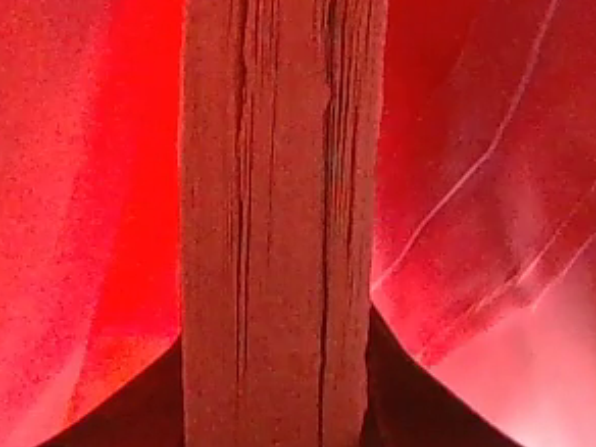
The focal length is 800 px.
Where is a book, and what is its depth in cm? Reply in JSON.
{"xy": [276, 64], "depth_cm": 7.5}
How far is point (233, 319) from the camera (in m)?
0.08
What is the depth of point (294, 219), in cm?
7.6
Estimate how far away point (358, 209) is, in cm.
7.8
